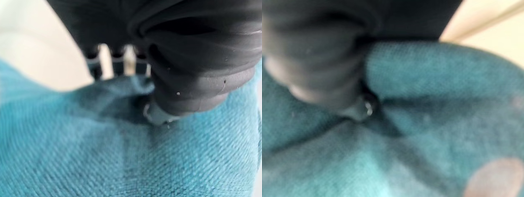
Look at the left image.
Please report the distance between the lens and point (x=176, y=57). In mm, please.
62 mm
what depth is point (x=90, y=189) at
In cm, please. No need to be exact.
8 cm
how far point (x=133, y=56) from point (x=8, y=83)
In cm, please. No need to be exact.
13 cm
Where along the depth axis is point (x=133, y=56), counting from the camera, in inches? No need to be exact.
5 in
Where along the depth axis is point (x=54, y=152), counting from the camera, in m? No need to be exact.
0.09 m
